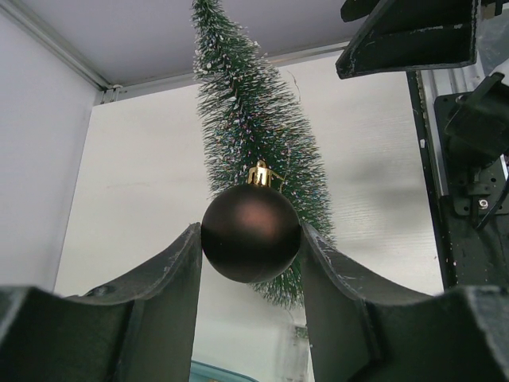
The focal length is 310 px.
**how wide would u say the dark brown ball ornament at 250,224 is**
0.045 metres

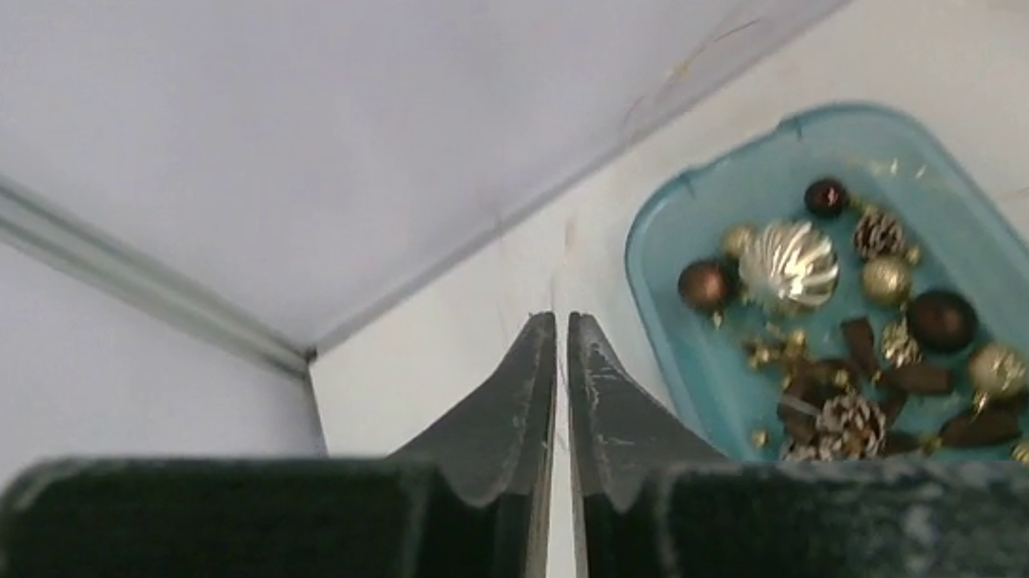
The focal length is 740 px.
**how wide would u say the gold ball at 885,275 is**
0.037 metres

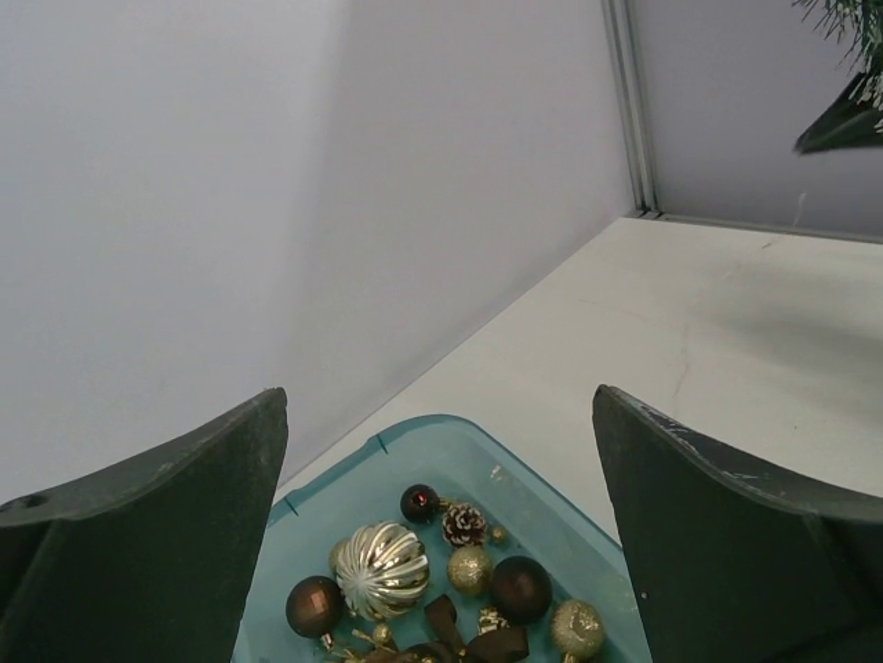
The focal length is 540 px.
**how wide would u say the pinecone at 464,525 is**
0.038 metres

